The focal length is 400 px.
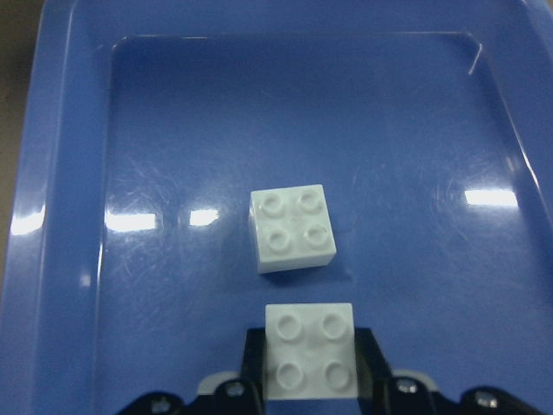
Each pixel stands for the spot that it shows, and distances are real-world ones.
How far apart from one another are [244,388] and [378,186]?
0.402ft

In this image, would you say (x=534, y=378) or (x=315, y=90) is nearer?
(x=534, y=378)

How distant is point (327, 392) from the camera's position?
136 mm

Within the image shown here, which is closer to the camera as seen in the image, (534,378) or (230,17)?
(534,378)

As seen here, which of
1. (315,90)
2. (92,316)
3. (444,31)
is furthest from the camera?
(444,31)

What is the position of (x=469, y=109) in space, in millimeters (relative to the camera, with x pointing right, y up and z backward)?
(108, 55, -224)

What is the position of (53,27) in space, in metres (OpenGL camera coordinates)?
(-0.104, 0.084, -0.188)

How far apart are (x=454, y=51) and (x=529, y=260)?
13.0 cm

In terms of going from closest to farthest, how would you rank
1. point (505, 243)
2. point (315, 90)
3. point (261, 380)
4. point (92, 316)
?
point (261, 380) < point (92, 316) < point (505, 243) < point (315, 90)

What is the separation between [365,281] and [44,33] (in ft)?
0.612

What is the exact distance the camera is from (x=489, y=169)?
0.209m

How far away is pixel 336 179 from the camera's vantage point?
201 mm

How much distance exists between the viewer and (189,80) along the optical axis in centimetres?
21.7

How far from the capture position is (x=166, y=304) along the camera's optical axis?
0.171 meters

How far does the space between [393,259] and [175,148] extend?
11.8 centimetres

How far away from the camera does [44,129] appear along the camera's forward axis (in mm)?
169

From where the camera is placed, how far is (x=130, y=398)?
0.513ft

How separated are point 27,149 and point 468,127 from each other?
0.214 m

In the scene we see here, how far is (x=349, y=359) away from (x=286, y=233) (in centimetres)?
5.4

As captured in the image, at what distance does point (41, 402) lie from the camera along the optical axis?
134 millimetres

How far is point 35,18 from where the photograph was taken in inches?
8.91

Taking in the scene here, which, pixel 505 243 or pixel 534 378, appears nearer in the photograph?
pixel 534 378

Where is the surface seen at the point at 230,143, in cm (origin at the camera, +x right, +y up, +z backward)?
(-2.3, 3.2, -20.4)
